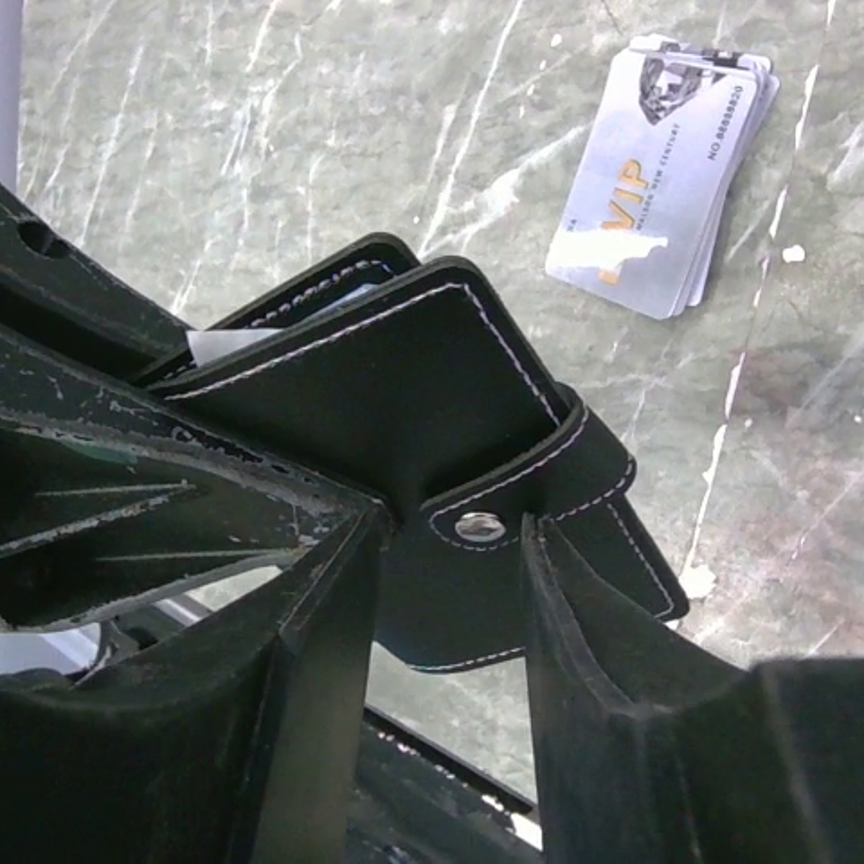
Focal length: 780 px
<question>Is the card holder near (x=447, y=427) positioned less than 0.01 m from the arm's fingertips? Write 1 for yes and 0 for no.</question>
<answer>0</answer>
<question>How far left or right should I steer the arm to line up with the silver snap, in metres?</question>
<answer>0.007 m right</answer>
